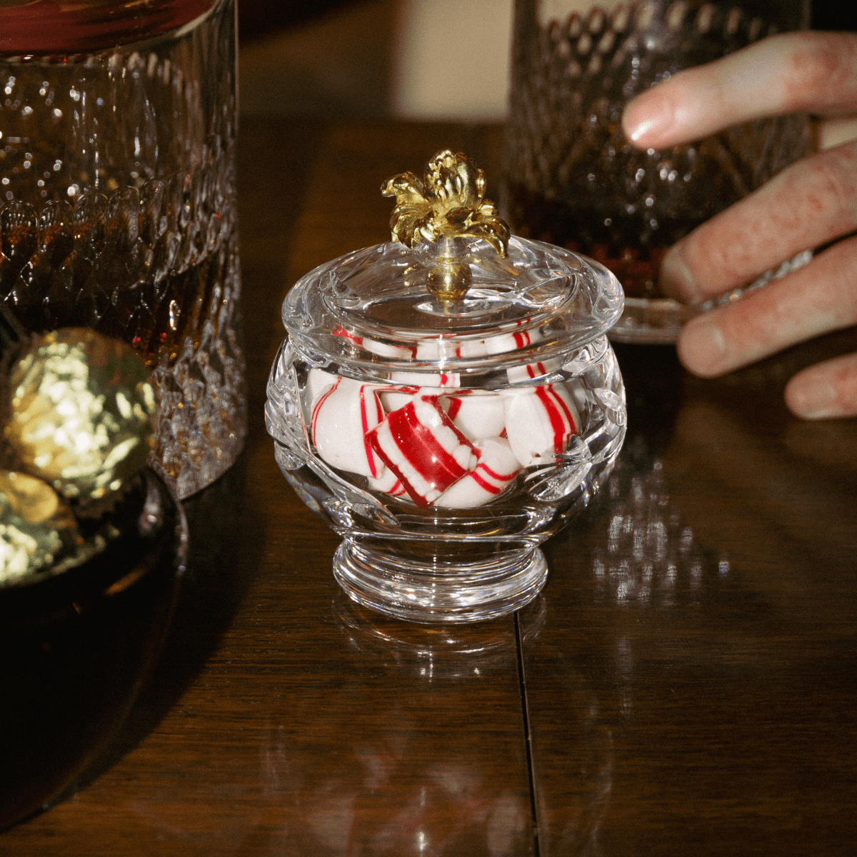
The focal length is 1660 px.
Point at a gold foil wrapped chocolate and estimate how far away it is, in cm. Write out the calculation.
Pixel: (81, 413)
Opposite edges: (68, 327), (95, 498)
Apparent span = sqrt((95 - 68)**2 + (498 - 327)**2) = 173 px
Actual span ~ 3.1 cm
Distance = focal length * actual span / apparent span = 1660 * 3.1 / 173 = 29.7 cm
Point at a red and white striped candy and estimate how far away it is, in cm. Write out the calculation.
Pixel: (423, 448)
Opposite edges: (393, 411), (450, 484)
Apparent span = sqrt((450 - 393)**2 + (484 - 411)**2) = 93 px
Actual span ~ 2.0 cm
Distance = focal length * actual span / apparent span = 1660 * 2.0 / 93 = 35.7 cm
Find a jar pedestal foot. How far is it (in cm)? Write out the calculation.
Pixel: (440, 583)
Opposite edges: (335, 577), (543, 585)
Apparent span = sqrt((543 - 335)**2 + (585 - 577)**2) = 208 px
Actual span ~ 4.8 cm
Distance = focal length * actual span / apparent span = 1660 * 4.8 / 208 = 38.3 cm
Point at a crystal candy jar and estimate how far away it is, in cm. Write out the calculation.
Pixel: (447, 412)
Opposite edges: (416, 618), (471, 166)
Apparent span = sqrt((471 - 416)**2 + (618 - 166)**2) = 455 px
Actual span ~ 10.1 cm
Distance = focal length * actual span / apparent span = 1660 * 10.1 / 455 = 36.8 cm
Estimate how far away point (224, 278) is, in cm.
43.3
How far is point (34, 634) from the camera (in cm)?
29.4
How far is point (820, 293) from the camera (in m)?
0.504
